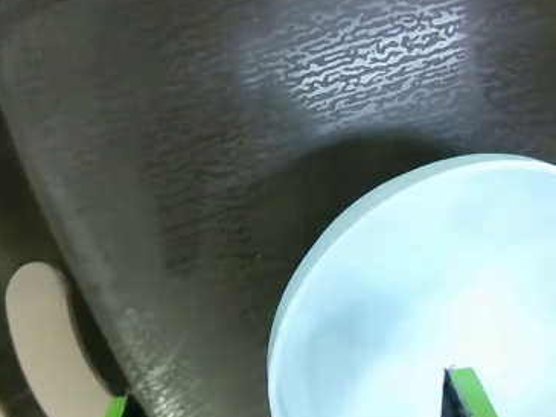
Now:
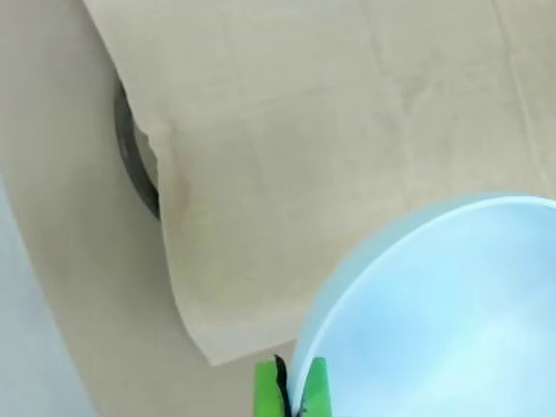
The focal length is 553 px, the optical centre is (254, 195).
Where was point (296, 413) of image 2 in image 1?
on the gripper
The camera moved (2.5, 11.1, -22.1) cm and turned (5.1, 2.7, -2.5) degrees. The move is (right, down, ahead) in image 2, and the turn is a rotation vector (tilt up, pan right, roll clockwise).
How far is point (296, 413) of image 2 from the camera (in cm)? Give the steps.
Match in image 1: it moves with the camera, so can't triangulate
Depth ≈ 11.9 cm
